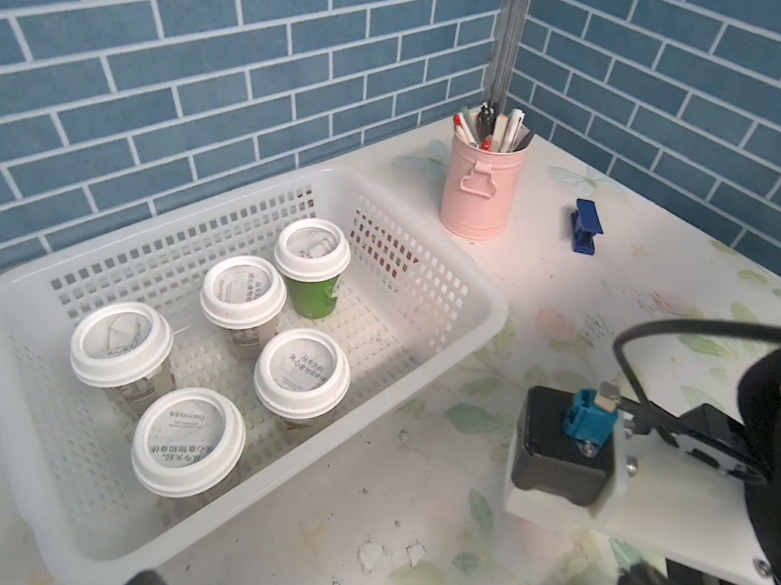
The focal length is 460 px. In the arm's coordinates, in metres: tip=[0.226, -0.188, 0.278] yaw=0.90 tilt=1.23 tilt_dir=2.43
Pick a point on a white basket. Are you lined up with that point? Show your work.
White basket: pixel (390, 389)
Going straight down, the gripper lands: below the picture
Error right in the picture ≈ 0.015 m
Error up in the picture ≈ 0.159 m
Picture right, in the arm's axes = (cos(yaw), sin(yaw)) = (cos(0.90), sin(0.90)) = (0.622, 0.783)
Picture up, in the arm's axes = (-sin(yaw), cos(yaw)) = (-0.783, 0.622)
Move = error right · picture right + error up · picture up = 0.015 · (0.622, 0.783) + 0.159 · (-0.783, 0.622) = (-0.115, 0.111) m
New position = tip + move = (0.226, -0.188) + (-0.115, 0.111) = (0.111, -0.077) m
Distance to move = √((-0.115)² + 0.111²) = 0.160 m
Lined up (within 0.02 m)? 0.160 ≥ 0.02, so no
